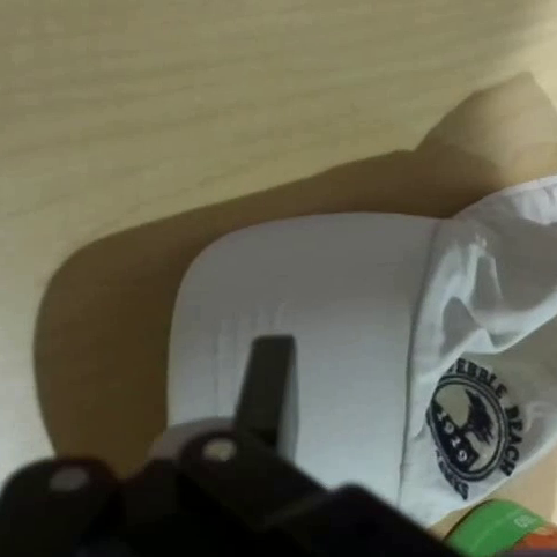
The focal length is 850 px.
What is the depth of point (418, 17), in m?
0.286
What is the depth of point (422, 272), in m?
0.276
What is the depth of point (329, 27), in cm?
26.0
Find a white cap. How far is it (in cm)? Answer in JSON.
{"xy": [461, 320], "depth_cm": 28.1}
